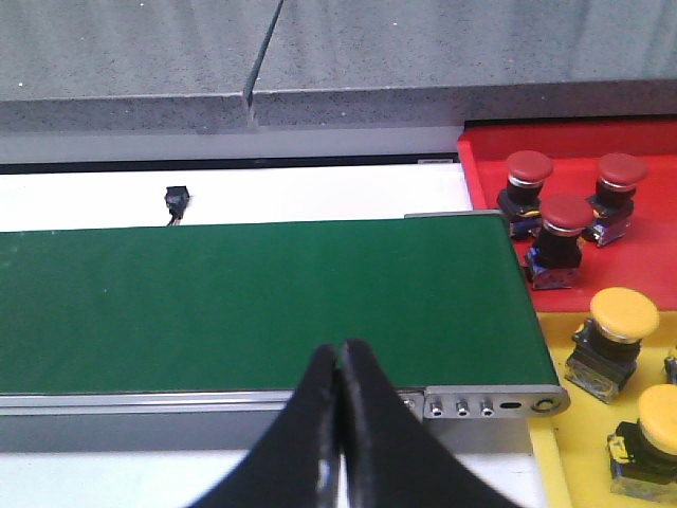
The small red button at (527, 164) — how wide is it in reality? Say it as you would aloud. four centimetres
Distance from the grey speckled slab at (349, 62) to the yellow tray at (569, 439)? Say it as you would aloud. forty-one centimetres
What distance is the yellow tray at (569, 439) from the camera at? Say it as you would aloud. thirty-four centimetres
